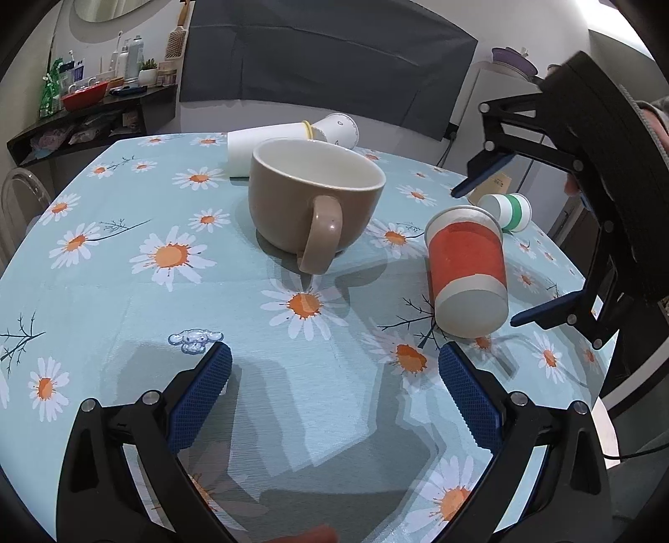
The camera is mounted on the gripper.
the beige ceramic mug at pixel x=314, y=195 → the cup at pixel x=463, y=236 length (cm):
11.3
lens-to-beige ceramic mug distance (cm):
14.1
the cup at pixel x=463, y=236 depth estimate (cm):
17.3
